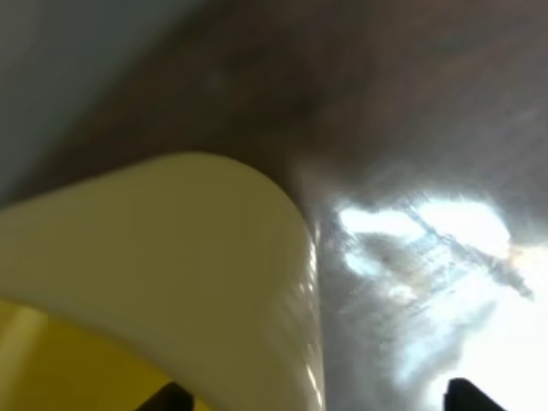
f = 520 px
viewer distance to point (x=252, y=96) = 13 centimetres
point (x=289, y=96) z-depth = 13 centimetres
point (x=34, y=34) observed depth = 13 centimetres
point (x=516, y=109) depth (from camera) = 12 centimetres
range to point (x=188, y=13) = 12 centimetres
camera depth of point (x=187, y=115) = 13 centimetres
point (x=11, y=16) camera range = 13 centimetres
